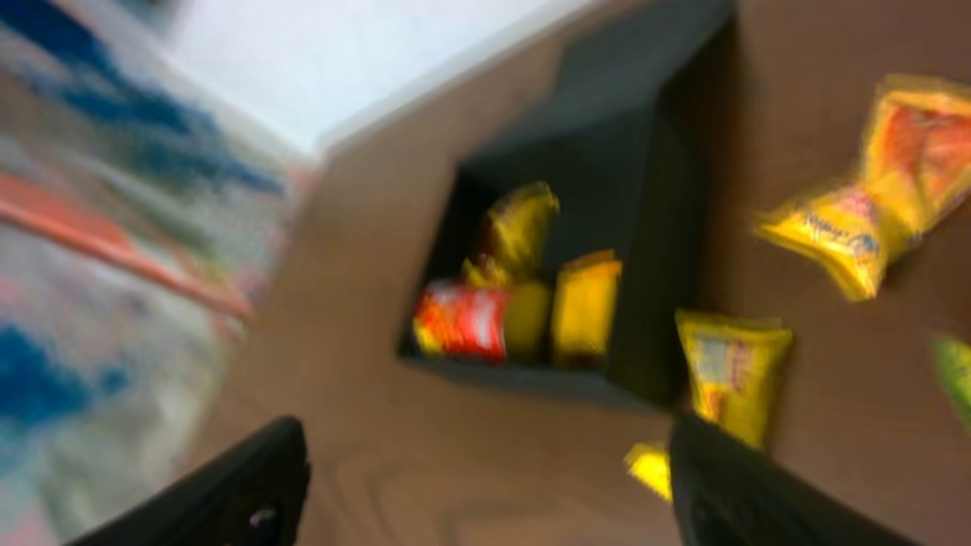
To make the green packet at (952, 354)'s bounding box enclose the yellow packet at (736, 348) as well, do you extend it on the left or right side?
Answer:
left
If your gaze crosses the photo side to side and lands on the green packet at (952, 354) earlier than the yellow packet at (736, 348), which edge is it heading toward, right or left?
Answer:
left
